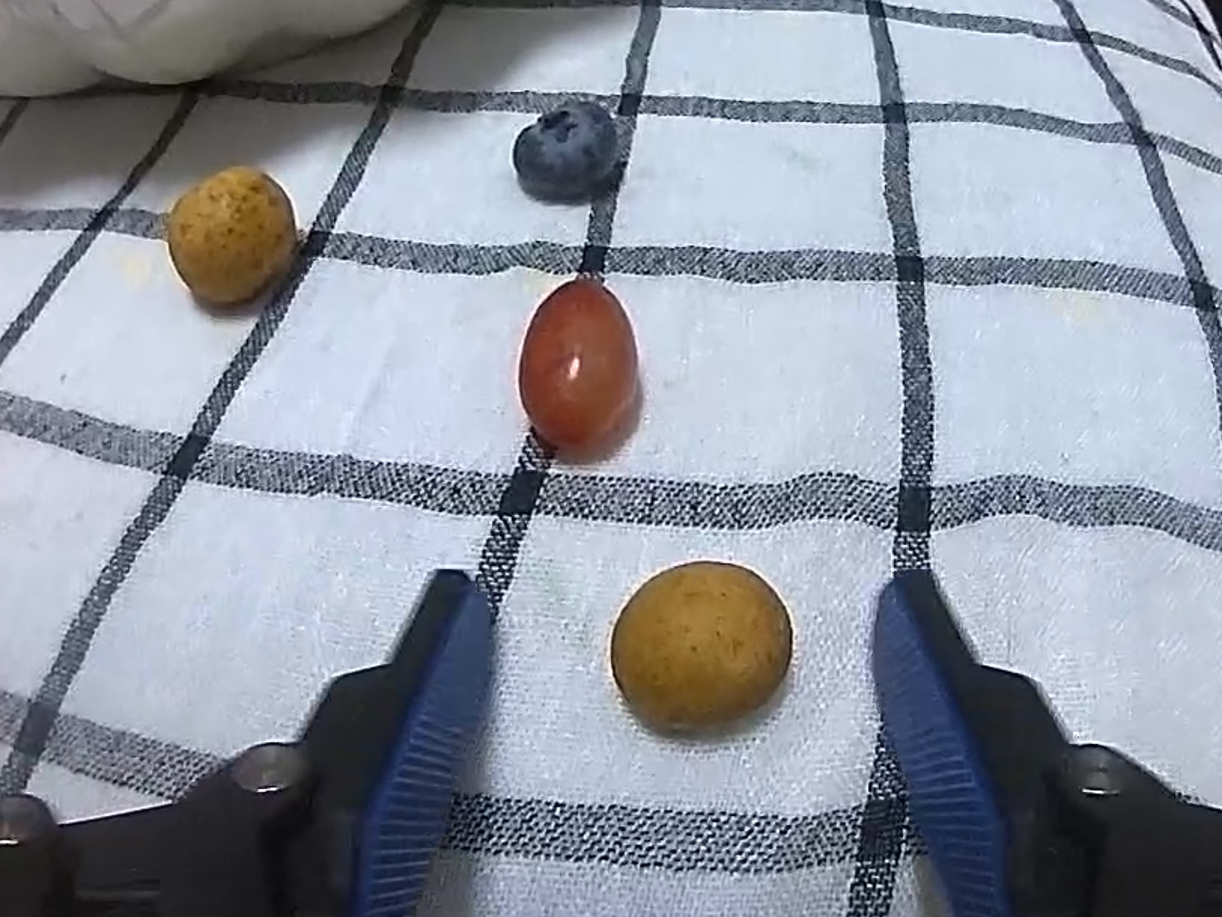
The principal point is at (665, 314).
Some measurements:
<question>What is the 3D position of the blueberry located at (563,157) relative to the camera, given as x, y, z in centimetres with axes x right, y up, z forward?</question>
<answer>(-2.3, 3.7, 18.1)</answer>
